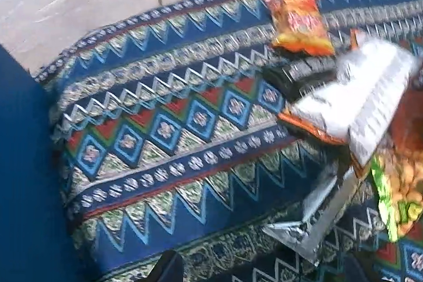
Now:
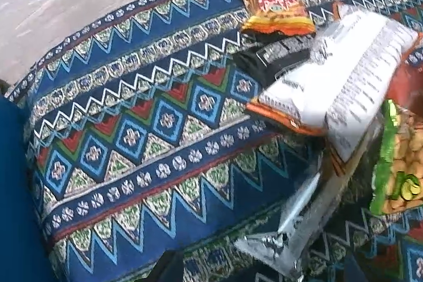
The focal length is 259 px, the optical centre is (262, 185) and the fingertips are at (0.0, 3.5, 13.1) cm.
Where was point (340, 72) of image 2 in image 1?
[361, 92]
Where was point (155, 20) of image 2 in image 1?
[190, 25]
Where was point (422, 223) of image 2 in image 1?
[417, 225]
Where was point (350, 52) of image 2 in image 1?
[368, 76]
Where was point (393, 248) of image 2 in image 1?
[392, 244]
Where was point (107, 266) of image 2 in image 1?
[137, 246]
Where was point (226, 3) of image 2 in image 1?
[256, 18]
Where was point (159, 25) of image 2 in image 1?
[194, 31]
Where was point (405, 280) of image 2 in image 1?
[402, 270]
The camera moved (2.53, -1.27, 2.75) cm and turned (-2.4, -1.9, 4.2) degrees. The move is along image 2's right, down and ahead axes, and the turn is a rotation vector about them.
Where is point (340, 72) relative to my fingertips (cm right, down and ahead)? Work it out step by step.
Match in image 1: (361, 92)
Lens distortion: too large to triangulate
Estimated depth ≈ 14.4 cm
Right of the camera ≈ 4.9 cm
Down from the camera ≈ -7.0 cm
From the fingertips = (right, down, depth) - fingertips = (4.9, -7.0, 14.4) - (0.0, 3.5, 13.1) = (4.9, -10.5, 1.3) cm
Between the fingers? no
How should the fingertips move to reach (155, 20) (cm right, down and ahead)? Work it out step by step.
Match in image 1: (190, 25)
Lens distortion: too large to triangulate
Estimated depth ≈ 22.2 cm
Right of the camera ≈ -11.7 cm
Down from the camera ≈ -18.0 cm
From the fingertips = (right, down, depth) - fingertips = (-11.7, -18.0, 22.2) - (0.0, 3.5, 13.1) = (-11.7, -21.5, 9.1) cm
Between the fingers? no
